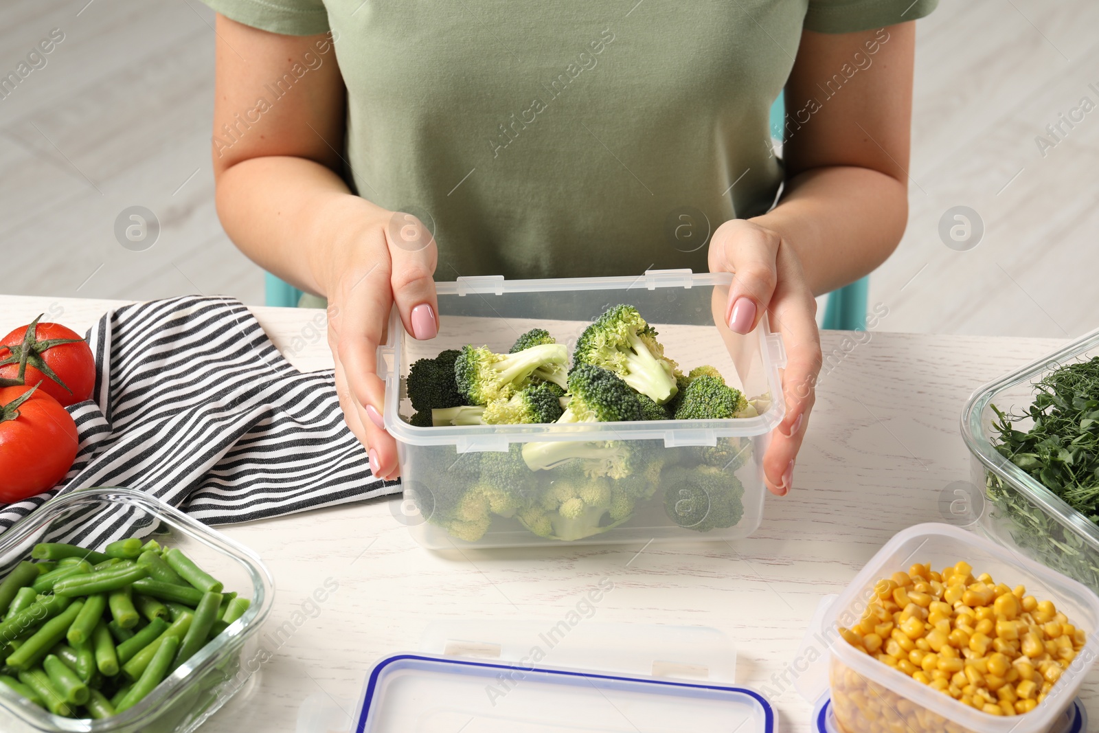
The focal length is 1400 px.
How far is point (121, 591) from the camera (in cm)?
68.9
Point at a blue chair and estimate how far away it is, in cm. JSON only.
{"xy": [836, 306], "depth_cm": 107.1}
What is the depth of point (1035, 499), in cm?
71.7
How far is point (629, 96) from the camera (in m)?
0.91
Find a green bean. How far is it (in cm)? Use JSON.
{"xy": [99, 582], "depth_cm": 68.5}
